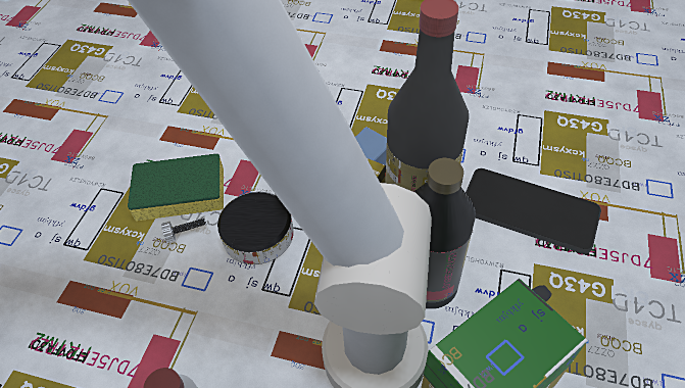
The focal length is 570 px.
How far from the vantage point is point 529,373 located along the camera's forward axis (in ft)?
1.329

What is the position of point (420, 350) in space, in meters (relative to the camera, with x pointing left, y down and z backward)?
(-0.075, 0.151, -0.550)

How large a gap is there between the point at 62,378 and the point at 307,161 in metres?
0.431

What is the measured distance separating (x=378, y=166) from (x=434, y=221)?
0.148 m

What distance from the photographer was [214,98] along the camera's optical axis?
0.282 metres

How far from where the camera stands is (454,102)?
50.1 cm

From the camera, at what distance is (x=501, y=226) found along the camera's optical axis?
673 mm

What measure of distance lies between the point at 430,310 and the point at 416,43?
45.9cm

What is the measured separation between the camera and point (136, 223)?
2.298ft

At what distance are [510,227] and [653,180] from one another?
0.204m

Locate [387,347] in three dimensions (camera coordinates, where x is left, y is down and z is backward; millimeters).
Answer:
(-39, 132, -494)

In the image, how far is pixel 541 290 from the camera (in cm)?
61.2

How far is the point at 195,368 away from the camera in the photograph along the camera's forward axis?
1.919ft

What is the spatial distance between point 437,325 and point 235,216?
0.839 ft

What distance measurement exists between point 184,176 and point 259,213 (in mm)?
120

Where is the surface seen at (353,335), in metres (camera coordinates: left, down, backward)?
(-0.010, 0.120, -0.486)

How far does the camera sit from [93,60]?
0.899m

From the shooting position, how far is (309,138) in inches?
11.98
